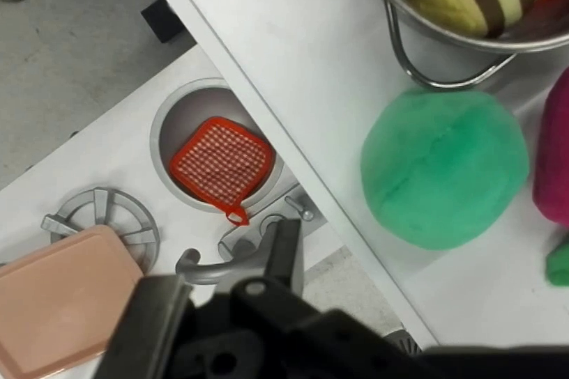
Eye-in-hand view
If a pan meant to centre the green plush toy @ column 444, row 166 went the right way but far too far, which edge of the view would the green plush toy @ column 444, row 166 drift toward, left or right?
left
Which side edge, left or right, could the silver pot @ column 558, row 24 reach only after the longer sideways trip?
left
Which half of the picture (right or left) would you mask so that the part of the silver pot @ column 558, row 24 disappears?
right
